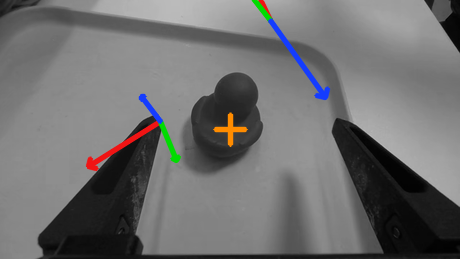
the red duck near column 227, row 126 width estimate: 4.4 cm
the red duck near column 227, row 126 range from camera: 13.8 cm
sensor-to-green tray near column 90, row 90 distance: 16.6 cm
